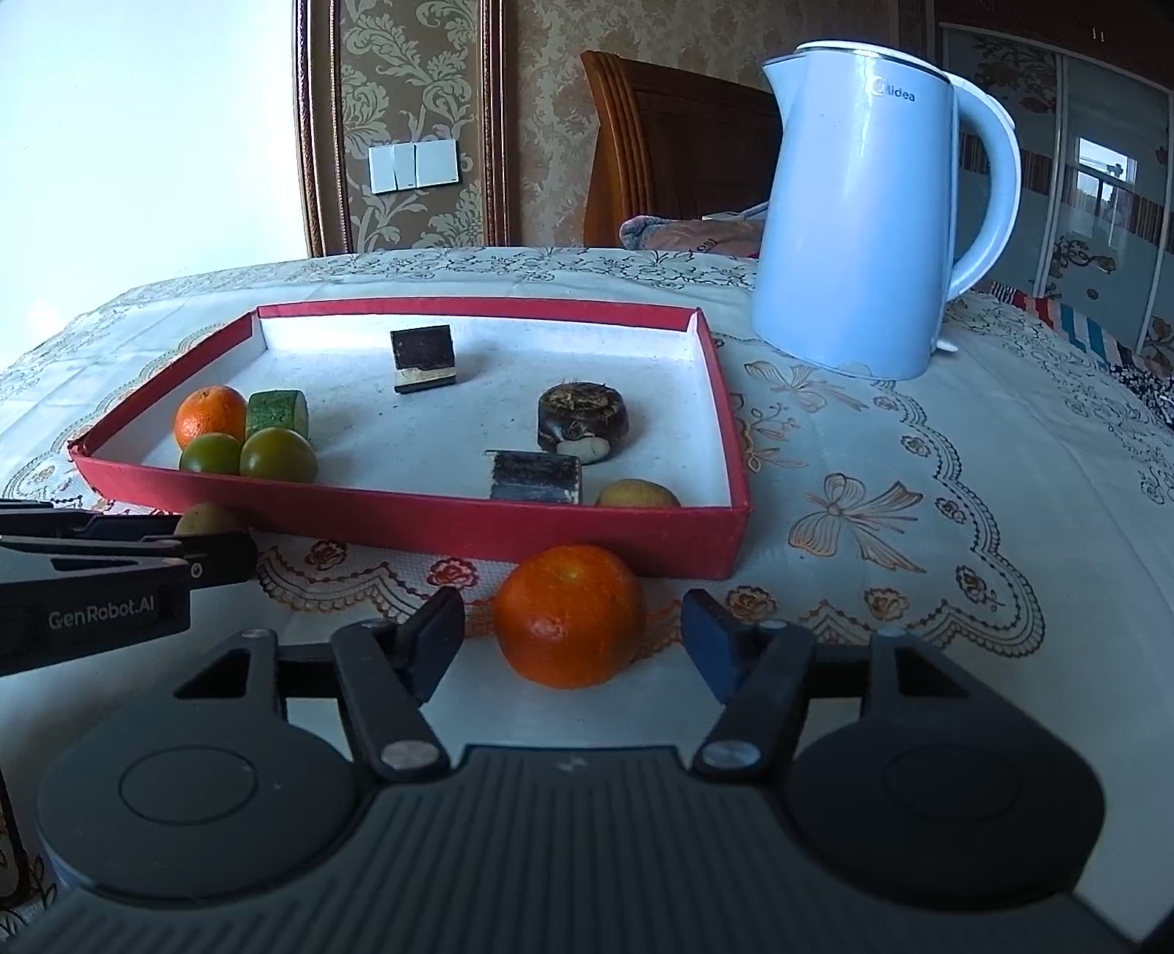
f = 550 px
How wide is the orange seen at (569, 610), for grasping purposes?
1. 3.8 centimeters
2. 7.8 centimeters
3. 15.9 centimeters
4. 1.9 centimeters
1. 3.8 centimeters
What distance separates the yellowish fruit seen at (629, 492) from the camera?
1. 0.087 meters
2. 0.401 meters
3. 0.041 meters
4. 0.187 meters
4. 0.187 meters
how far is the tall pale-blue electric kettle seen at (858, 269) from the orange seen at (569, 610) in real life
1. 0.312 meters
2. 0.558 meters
1. 0.312 meters
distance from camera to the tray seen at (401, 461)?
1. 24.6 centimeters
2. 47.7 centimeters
1. 24.6 centimeters
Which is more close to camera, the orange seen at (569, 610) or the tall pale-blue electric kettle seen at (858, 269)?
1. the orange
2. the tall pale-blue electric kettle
1. the orange
